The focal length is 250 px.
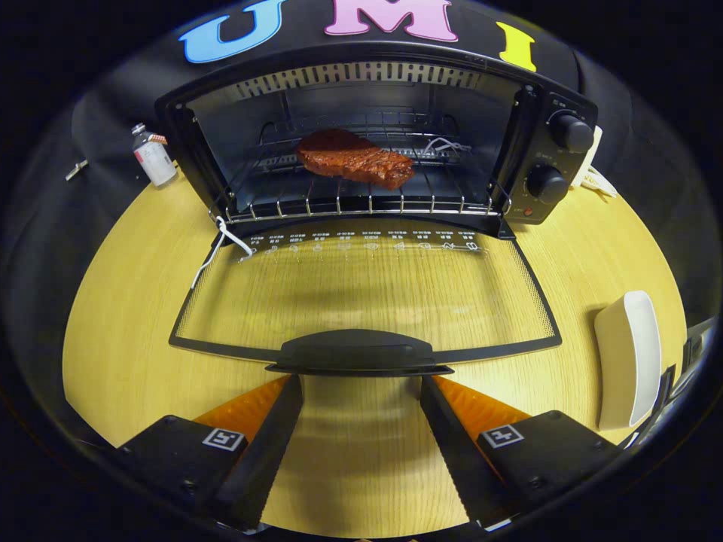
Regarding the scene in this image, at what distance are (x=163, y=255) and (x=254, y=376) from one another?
23.1 centimetres

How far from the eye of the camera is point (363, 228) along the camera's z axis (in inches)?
9.22

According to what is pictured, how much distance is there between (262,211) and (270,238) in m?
0.044

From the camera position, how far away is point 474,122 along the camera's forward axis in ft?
0.598

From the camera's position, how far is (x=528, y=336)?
0.507 feet

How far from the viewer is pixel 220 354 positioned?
16.2 centimetres

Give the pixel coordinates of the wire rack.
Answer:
(352, 197)

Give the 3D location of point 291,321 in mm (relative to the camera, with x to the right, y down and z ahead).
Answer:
(-53, 44, 179)

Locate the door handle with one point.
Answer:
[355,353]

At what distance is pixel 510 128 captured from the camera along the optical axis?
126 millimetres

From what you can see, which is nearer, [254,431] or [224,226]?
[254,431]

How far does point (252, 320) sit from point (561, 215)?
0.383 metres

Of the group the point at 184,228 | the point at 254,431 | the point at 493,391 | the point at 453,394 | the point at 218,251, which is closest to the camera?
the point at 254,431

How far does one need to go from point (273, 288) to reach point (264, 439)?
5.85 inches

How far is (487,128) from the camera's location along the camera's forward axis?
161 mm

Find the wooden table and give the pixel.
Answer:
(125, 315)

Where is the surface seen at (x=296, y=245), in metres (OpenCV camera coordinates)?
(-0.062, -0.028, 0.227)

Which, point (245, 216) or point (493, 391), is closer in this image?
point (493, 391)

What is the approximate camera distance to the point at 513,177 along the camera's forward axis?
0.159 metres

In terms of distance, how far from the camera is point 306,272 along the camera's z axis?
0.680 feet
